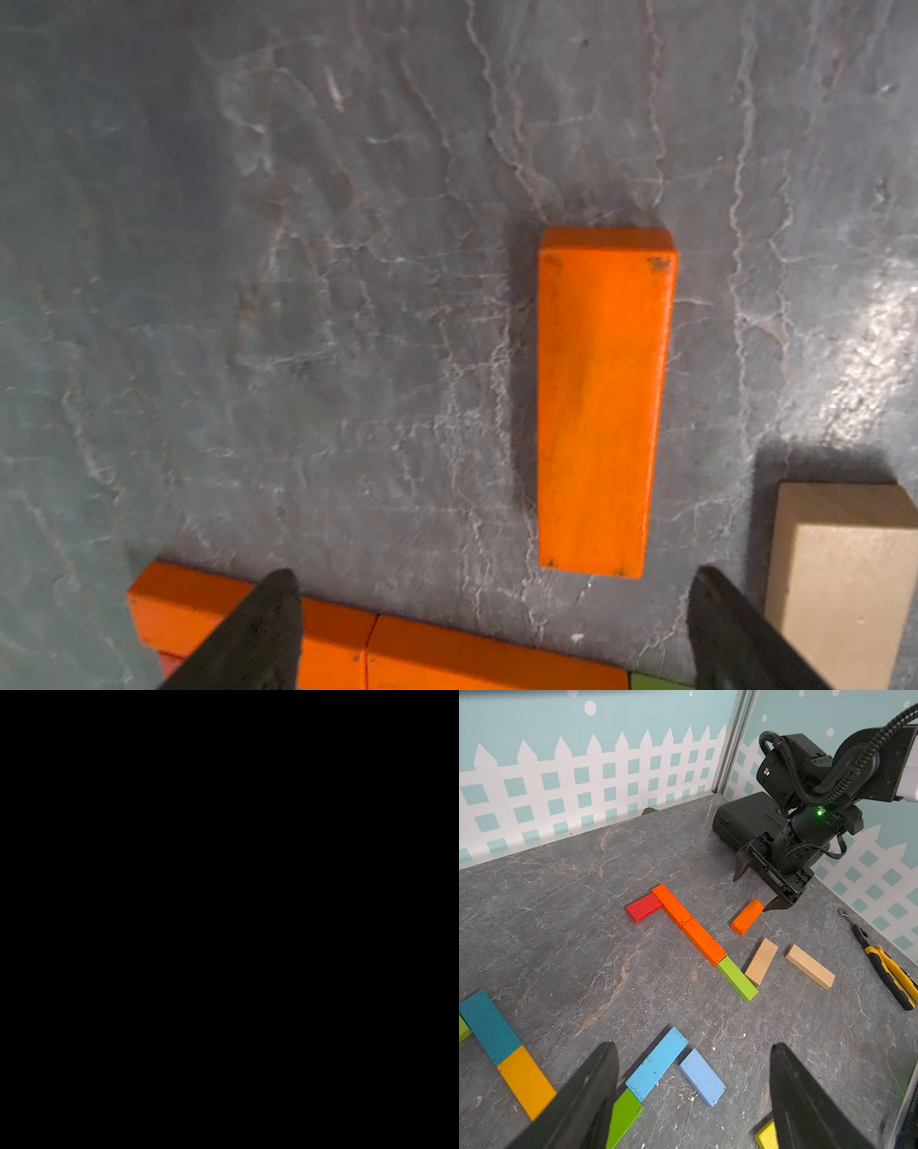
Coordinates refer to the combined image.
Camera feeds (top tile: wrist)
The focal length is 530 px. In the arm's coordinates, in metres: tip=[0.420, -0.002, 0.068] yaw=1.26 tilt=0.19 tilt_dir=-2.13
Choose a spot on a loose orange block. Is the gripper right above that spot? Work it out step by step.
Loose orange block: at (601, 398)
Where the gripper would land: (534, 444)
Error right in the picture ≈ 0.016 m
Error up in the picture ≈ 0.016 m
Picture right, in the arm's axes = (cos(yaw), sin(yaw)) = (cos(1.26), sin(1.26)) = (0.306, 0.952)
Picture up, in the arm's axes = (-sin(yaw), cos(yaw)) = (-0.952, 0.306)
Move = error right * picture right + error up * picture up = 0.016 * (0.306, 0.952) + 0.016 * (-0.952, 0.306) = (-0.010, 0.020) m
New position = tip + move = (0.420, -0.002) + (-0.010, 0.020) = (0.410, 0.018) m
Distance to move = sqrt((-0.010)^2 + 0.020^2) = 0.022 m
Lined up (within 0.02 m)? 0.022 >= 0.02, so no
